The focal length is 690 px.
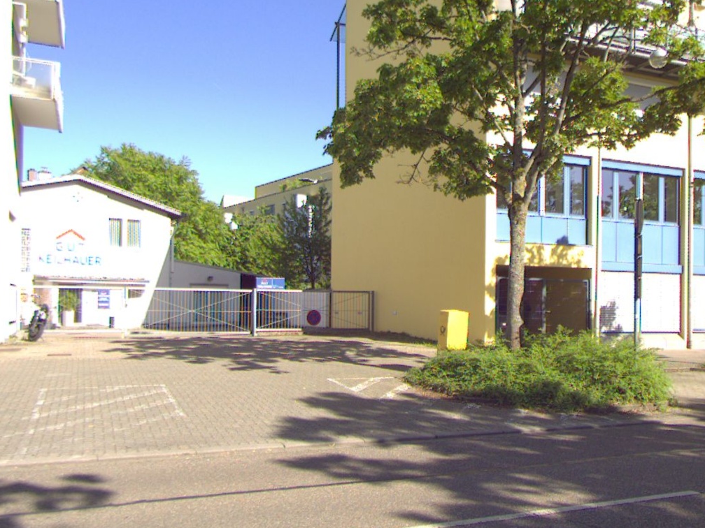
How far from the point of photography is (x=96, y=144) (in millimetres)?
51393

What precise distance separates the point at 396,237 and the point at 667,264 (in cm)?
963

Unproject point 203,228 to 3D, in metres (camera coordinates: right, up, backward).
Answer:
(-10.82, 2.48, -51.15)

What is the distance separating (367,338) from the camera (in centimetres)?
2182

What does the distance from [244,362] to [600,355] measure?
7584 millimetres

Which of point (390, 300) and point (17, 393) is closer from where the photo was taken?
point (17, 393)

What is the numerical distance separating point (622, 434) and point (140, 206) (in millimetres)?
33897

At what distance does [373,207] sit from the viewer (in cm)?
2827

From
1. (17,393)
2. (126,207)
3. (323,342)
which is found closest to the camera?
(17,393)

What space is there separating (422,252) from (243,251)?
34137 millimetres

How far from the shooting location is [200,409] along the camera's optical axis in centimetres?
982

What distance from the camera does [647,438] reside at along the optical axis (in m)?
8.24

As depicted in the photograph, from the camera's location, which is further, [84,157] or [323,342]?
[84,157]

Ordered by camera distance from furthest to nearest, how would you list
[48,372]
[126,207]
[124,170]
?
[124,170] → [126,207] → [48,372]

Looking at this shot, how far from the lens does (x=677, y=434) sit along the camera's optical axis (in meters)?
8.54

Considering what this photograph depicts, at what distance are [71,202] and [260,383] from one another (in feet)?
91.7

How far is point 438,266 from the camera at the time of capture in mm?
22823

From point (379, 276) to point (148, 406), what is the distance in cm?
1800

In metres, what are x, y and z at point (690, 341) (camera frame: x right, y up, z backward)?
(11.75, -2.61, -23.26)

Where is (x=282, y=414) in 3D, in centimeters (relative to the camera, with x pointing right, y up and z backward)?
(-96, -202, -958)

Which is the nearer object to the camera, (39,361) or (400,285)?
(39,361)

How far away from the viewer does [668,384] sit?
44.1 feet

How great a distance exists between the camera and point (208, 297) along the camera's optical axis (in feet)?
135
